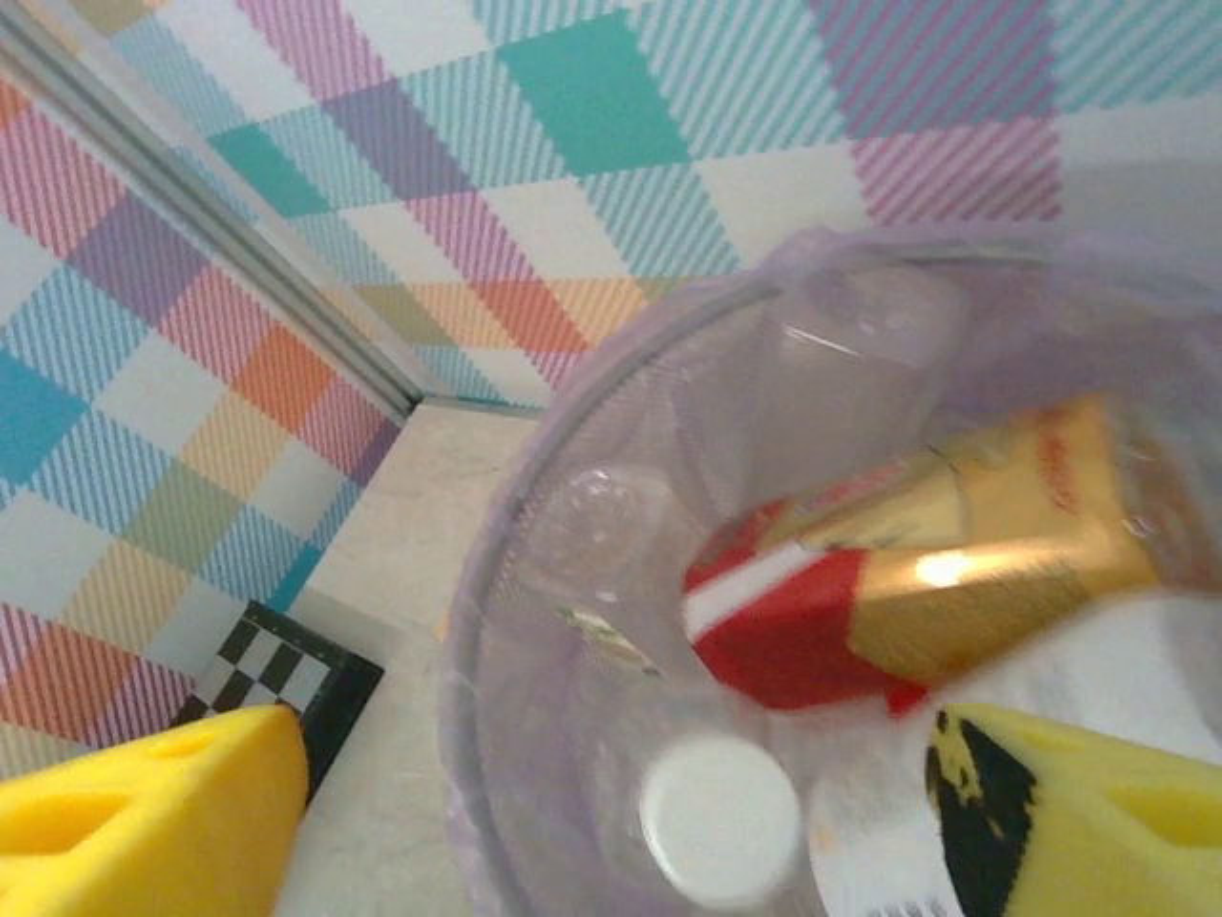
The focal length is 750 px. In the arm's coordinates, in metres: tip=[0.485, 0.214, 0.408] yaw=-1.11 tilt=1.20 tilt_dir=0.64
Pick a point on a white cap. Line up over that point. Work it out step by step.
White cap: pixel (720, 822)
Going straight down, the gripper lands at: (782, 868)
Offset right in the image ≈ -0.010 m
Offset up in the image ≈ 0.008 m
Image right, in the arm's axes = (cos(yaw), sin(yaw)) = (cos(-1.11), sin(-1.11)) = (0.445, -0.896)
Image up, in the arm's axes = (-sin(yaw), cos(yaw)) = (0.896, 0.445)
Move = offset right × image right + offset up × image up = -0.010 × (0.445, -0.896) + 0.008 × (0.896, 0.445) = (0.003, 0.013) m
Goal = tip + move = (0.485, 0.214) + (0.003, 0.013) = (0.488, 0.227) m
Length of the move = √(0.003² + 0.013²) = 0.013 m
Lined up to begin with (within 0.02 m)? 0.013 < 0.02, so yes
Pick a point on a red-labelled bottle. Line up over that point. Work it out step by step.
Red-labelled bottle: pixel (841, 612)
Going straight down, the gripper lands at: (782, 868)
Offset right in the image ≈ 0.018 m
Offset up in the image ≈ 0.069 m
Image right, in the arm's axes = (cos(yaw), sin(yaw)) = (cos(-1.11), sin(-1.11)) = (0.445, -0.896)
Image up, in the arm's axes = (-sin(yaw), cos(yaw)) = (0.896, 0.445)
Move = offset right × image right + offset up × image up = 0.018 × (0.445, -0.896) + 0.069 × (0.896, 0.445) = (0.070, 0.015) m
Goal = tip + move = (0.485, 0.214) + (0.070, 0.015) = (0.555, 0.229) m
Length of the move = √(0.070² + 0.015²) = 0.072 m
Lined up to begin with (within 0.02 m)? 0.072 ≥ 0.02, so no
